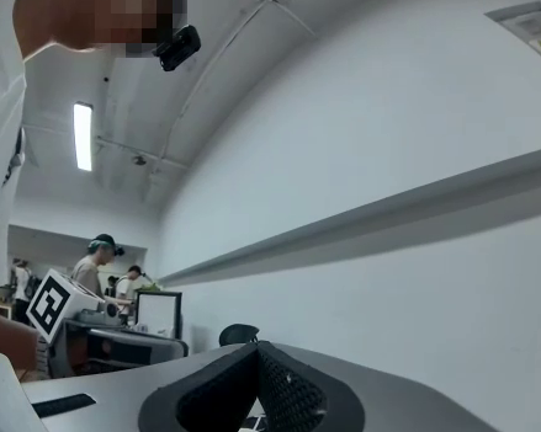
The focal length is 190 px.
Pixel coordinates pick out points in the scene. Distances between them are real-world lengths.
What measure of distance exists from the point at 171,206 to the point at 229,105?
1965 millimetres

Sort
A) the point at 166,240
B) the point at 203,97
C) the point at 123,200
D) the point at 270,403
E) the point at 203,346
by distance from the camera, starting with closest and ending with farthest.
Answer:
the point at 270,403, the point at 203,346, the point at 203,97, the point at 166,240, the point at 123,200

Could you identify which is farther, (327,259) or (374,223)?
(327,259)

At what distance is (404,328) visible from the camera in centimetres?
52.3

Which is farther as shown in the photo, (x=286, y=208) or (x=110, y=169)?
(x=110, y=169)

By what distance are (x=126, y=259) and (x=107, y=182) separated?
2026 millimetres

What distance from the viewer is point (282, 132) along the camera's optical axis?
114.1 centimetres

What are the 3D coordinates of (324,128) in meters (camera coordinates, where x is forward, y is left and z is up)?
(0.895, -0.265, 0.435)

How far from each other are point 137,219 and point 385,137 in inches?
162.73

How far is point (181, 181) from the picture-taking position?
9.337 feet

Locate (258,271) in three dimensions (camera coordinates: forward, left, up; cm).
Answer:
(118.7, 8.0, -36.6)

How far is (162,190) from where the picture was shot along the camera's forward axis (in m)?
3.226

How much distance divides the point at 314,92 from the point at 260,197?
27.35 inches

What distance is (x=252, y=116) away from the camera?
1.524 metres

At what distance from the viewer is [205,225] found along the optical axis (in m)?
1.661

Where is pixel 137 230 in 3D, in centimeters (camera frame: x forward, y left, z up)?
(324.9, 268.7, -20.6)

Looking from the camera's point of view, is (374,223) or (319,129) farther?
(319,129)

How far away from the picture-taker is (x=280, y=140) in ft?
3.725

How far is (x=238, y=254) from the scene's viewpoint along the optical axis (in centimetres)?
126.9

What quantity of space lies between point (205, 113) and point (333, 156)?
1753 mm

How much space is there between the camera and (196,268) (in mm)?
1764

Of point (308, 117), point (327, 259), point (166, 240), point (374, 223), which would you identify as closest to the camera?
point (374, 223)

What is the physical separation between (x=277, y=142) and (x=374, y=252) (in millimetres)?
833
